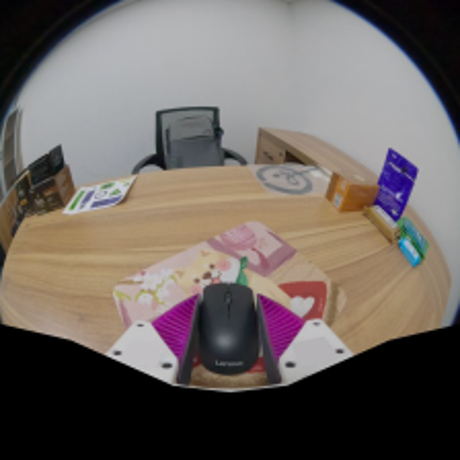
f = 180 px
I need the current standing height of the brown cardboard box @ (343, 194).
Approximately 6.9 centimeters.
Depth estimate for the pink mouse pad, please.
Approximately 25.2 centimeters.
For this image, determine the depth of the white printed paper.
Approximately 35.9 centimeters.
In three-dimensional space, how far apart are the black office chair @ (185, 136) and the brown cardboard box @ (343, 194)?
Approximately 89.0 centimeters.
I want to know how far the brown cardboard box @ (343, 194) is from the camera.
Approximately 34.0 centimeters.
